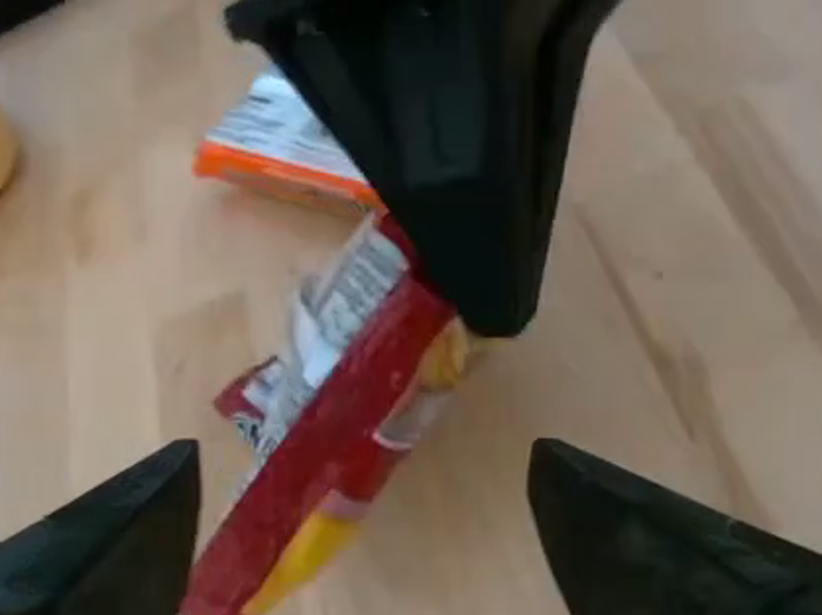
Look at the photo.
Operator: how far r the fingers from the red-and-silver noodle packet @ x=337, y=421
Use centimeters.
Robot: approximately 2.6 centimeters
